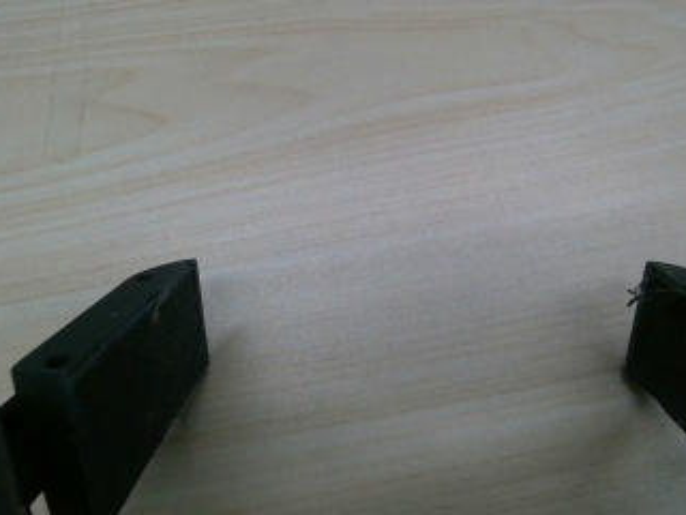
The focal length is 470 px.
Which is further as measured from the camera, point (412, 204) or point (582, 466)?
point (412, 204)

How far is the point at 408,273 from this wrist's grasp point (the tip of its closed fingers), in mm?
4

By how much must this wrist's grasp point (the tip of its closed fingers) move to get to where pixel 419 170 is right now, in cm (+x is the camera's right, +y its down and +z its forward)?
(0.3, -3.1, 1.4)

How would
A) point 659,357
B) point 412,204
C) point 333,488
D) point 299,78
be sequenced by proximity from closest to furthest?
point 659,357 → point 333,488 → point 412,204 → point 299,78

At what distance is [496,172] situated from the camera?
0.12 meters

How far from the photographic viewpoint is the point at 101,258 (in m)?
0.12

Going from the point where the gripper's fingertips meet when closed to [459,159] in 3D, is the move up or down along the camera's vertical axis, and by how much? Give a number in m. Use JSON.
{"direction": "up", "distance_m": 0.034}

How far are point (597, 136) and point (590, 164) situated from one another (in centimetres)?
1.0

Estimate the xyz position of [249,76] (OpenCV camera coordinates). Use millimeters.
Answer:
(-29, -57, 147)

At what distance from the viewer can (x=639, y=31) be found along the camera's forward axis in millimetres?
144

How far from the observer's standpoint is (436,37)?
149 millimetres

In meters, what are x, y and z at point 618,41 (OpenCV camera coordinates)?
(0.089, -0.069, 0.143)

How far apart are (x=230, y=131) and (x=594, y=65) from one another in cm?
11.3

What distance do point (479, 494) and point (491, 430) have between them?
0.01 meters

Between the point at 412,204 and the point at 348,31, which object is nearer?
the point at 412,204

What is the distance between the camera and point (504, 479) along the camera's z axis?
93mm

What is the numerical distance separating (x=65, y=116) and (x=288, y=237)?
84mm

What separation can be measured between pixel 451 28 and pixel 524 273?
8.9 cm

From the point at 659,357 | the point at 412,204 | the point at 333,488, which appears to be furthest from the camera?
the point at 412,204

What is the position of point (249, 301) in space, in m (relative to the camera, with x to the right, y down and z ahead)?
(-0.022, 0.011, 0.115)

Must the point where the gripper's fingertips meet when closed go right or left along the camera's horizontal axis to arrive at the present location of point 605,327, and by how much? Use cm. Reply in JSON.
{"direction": "right", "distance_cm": 4.3}

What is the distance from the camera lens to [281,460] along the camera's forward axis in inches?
3.89

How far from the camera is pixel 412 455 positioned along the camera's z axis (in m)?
0.10

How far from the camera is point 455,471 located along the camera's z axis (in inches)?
3.72

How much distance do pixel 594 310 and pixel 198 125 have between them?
0.12 metres

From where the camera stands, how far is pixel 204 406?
4.13 inches
